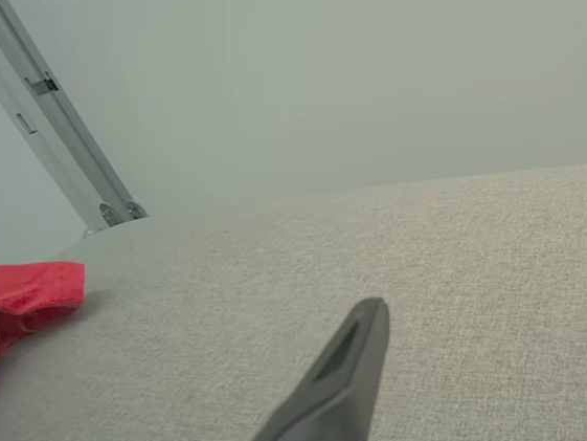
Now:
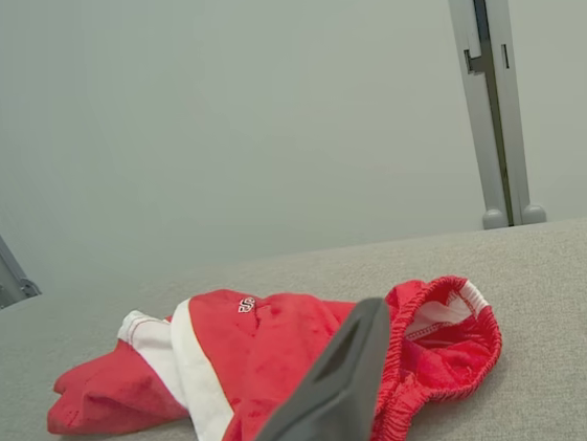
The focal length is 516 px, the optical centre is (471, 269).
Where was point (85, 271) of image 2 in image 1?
[186, 195]
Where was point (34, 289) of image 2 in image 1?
[140, 212]
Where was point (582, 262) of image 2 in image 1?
out of view
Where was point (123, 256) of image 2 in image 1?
[221, 180]
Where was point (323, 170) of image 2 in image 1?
[425, 85]
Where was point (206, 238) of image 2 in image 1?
[301, 163]
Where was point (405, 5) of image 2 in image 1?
out of view
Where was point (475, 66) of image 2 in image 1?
out of view
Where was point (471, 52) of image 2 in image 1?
out of view
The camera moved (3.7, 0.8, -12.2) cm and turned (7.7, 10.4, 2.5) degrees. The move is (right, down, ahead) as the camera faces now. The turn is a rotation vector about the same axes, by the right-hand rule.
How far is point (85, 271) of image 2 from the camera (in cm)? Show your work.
Match in image 1: (186, 195)
Lens distortion: too large to triangulate
Depth ≈ 102.9 cm
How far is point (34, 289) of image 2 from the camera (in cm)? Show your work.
Match in image 1: (140, 212)
Lens distortion: too large to triangulate
Depth ≈ 105.5 cm
